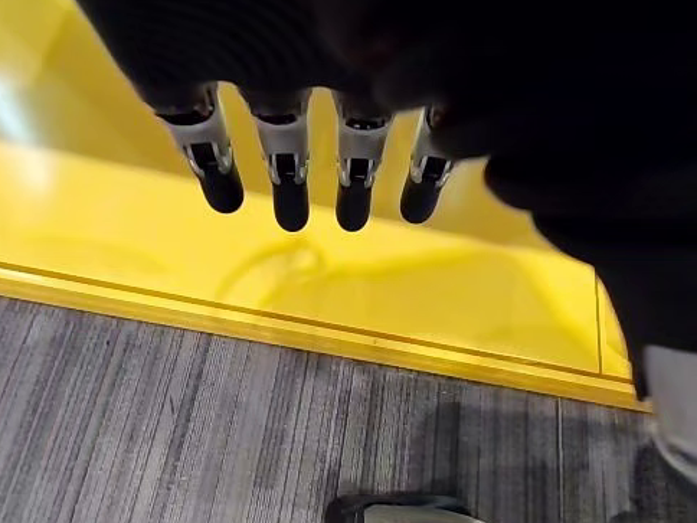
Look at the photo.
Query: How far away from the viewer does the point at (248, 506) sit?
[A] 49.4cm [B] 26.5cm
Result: [A]
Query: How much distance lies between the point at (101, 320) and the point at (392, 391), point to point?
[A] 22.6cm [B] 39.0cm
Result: [B]
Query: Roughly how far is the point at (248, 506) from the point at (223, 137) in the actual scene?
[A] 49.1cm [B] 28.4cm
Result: [A]
